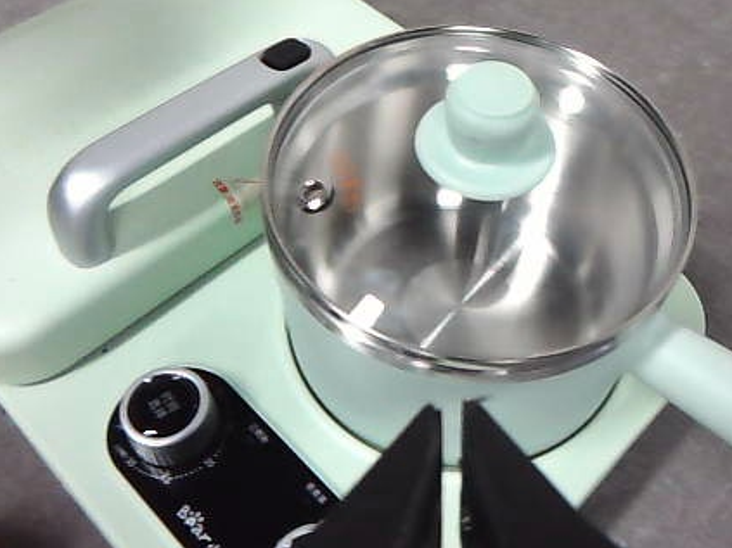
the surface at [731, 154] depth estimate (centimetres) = 47.8
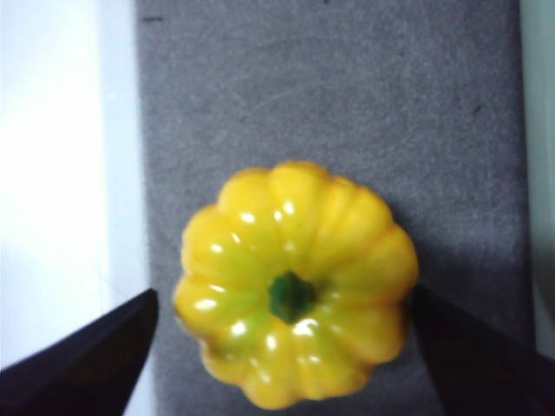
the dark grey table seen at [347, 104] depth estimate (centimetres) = 16.4
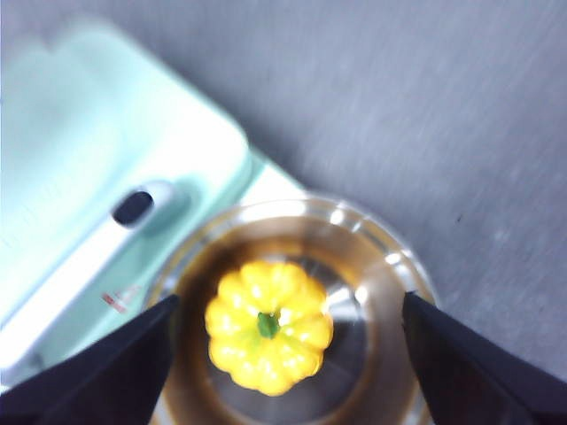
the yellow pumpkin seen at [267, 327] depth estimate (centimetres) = 23.0
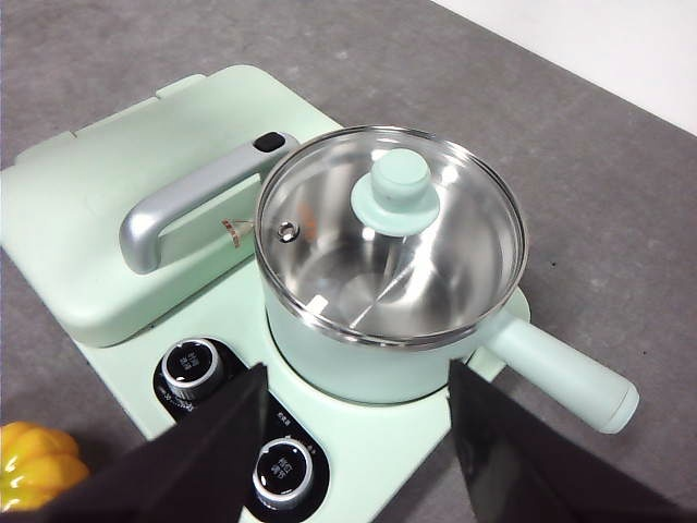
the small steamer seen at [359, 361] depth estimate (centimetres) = 26.0
